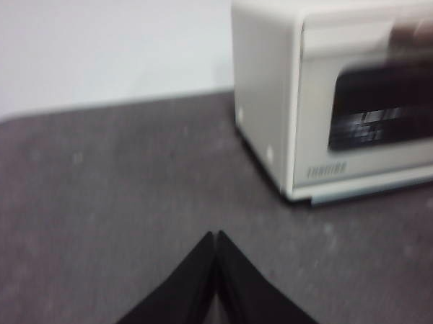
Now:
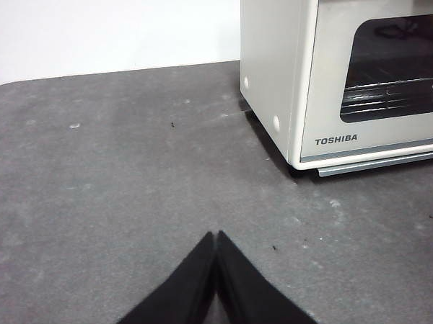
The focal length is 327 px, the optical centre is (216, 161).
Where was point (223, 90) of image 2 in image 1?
[219, 120]
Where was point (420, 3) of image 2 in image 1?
[396, 46]
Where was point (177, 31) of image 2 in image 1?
[175, 64]
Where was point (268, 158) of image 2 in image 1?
[263, 186]
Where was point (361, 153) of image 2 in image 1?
[352, 180]
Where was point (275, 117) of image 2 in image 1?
[269, 147]
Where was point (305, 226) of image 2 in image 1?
[301, 251]
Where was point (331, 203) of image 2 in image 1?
[325, 229]
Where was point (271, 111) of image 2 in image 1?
[266, 141]
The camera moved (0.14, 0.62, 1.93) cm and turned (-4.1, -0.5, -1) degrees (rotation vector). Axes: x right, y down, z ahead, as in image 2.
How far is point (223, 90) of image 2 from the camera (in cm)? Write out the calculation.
In image 1: (219, 120)
Lens distortion: small
Without the rotation = (219, 120) rotated by (4.1, 0.5, 1) degrees = (223, 96)
Disparity in y = 96 - 90 = 6 px, too small to triangulate
Depth by eye ≈ 57.6 cm
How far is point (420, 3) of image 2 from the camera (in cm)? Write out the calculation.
In image 1: (396, 46)
Lens distortion: small
Without the rotation = (396, 46) rotated by (4.1, 0.5, 1) degrees = (407, 22)
Disparity in y = 22 - 3 = 19 px
Pixels from centre = 22 - 161 = -139 px
Depth = (focal length · move down - pixels from centre · move ahead) / disparity = (327 · 0.62 - (-139) · 1.93) / 19 = (202.74 - (-268.27)) / 19 = 471.01 / 19 = 24.8 cm
